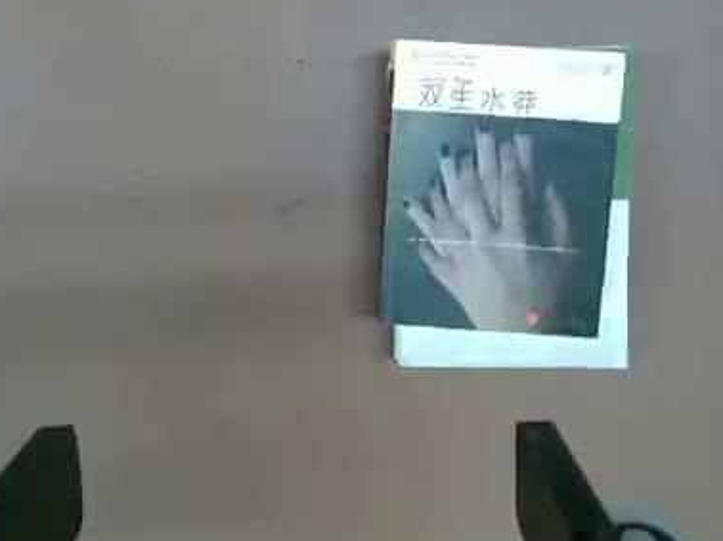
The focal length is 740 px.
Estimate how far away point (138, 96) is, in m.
0.593
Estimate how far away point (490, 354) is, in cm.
56.7
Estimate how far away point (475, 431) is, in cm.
61.0
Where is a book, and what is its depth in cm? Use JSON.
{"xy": [509, 136], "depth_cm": 53.7}
